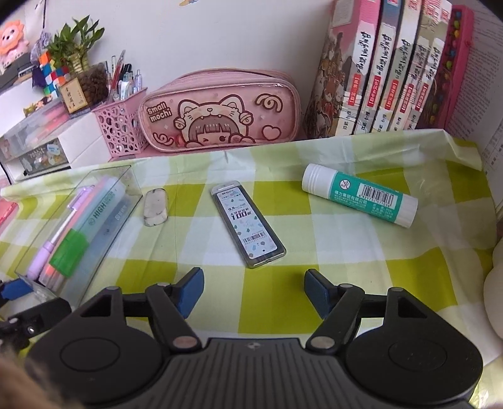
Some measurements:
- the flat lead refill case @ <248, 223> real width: 34 millimetres
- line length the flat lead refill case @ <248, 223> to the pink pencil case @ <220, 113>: 165 millimetres
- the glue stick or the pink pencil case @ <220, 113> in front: the glue stick
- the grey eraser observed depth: 228 millimetres
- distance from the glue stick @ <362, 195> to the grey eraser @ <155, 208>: 202 millimetres
